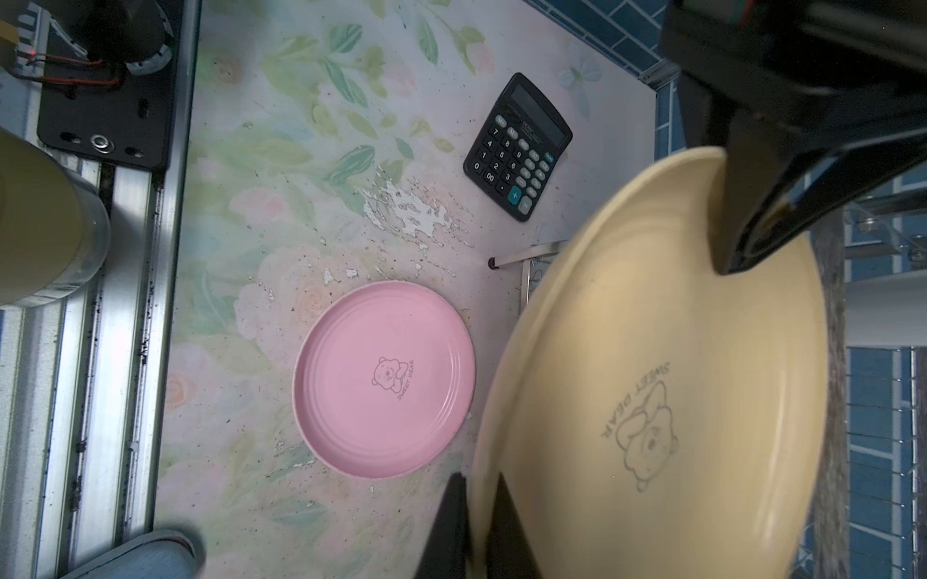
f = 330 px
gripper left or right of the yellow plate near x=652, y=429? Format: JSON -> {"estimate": "left"}
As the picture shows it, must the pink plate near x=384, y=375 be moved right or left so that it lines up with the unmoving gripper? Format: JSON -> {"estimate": "right"}
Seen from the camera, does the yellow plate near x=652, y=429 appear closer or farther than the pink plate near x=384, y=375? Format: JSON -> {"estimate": "closer"}
